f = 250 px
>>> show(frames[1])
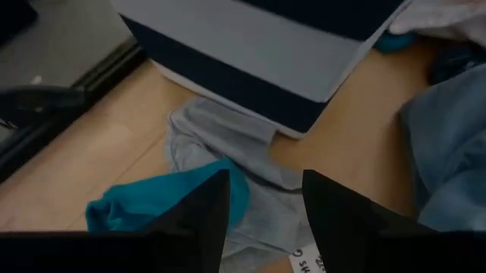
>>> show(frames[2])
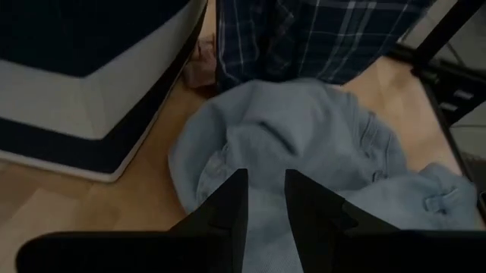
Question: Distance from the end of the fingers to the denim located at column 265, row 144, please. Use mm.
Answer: 82 mm

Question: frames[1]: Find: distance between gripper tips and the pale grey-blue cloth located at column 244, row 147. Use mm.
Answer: 143 mm

